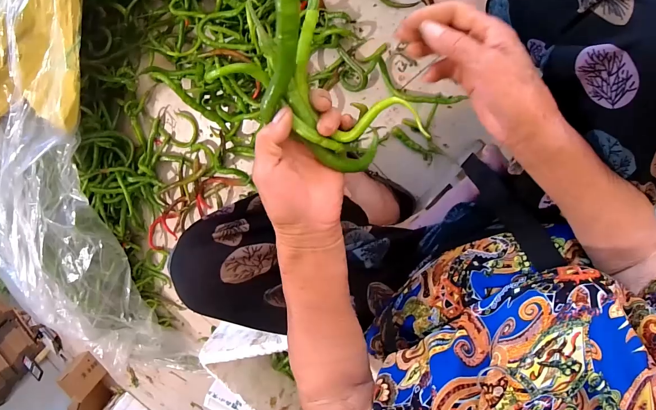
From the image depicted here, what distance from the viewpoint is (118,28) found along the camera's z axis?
0.604 metres

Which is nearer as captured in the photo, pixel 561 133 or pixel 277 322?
pixel 561 133

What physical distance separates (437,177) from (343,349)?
421 mm

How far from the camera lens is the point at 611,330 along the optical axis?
0.164m

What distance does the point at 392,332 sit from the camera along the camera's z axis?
392 millimetres

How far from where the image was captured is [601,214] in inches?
8.85

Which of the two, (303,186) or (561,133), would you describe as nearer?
(561,133)

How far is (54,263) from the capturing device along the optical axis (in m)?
0.765

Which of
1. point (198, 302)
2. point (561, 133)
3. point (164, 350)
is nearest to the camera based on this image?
point (561, 133)

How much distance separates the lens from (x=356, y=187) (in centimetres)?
59.9

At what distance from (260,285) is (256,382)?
0.624 meters

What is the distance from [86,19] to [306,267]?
2.417 ft

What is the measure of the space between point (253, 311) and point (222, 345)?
469 mm

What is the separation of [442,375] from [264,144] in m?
0.232

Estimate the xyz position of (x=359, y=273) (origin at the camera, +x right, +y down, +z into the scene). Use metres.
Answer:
(0.040, 0.088, 0.437)

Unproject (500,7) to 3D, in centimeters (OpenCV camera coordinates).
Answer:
(18.9, -22.0, 30.2)

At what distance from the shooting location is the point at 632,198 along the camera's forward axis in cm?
20.6

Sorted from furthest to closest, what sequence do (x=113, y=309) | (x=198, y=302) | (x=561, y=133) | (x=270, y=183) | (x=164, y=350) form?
1. (x=164, y=350)
2. (x=113, y=309)
3. (x=198, y=302)
4. (x=270, y=183)
5. (x=561, y=133)

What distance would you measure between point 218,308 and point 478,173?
1.262 ft

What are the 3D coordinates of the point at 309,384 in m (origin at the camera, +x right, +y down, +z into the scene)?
(-0.022, 0.190, 0.331)

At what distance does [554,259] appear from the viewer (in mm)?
283

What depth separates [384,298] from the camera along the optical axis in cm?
42.3

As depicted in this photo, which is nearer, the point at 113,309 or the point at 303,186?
the point at 303,186
